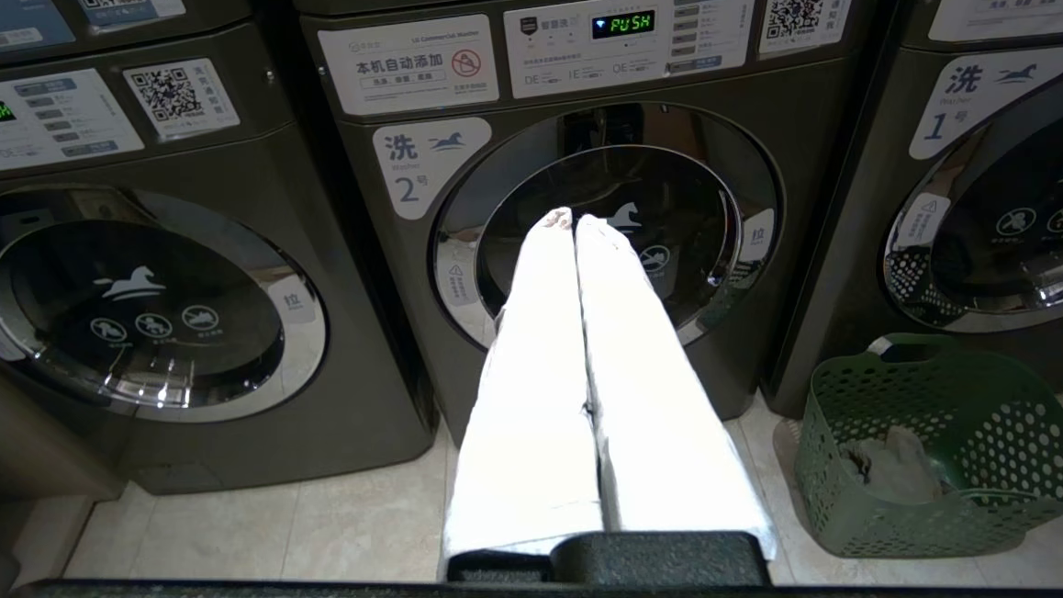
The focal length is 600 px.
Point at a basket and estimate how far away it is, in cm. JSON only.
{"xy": [931, 451], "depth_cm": 125.9}
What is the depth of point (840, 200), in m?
0.949
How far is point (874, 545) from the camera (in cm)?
108.7
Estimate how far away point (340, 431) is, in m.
1.249
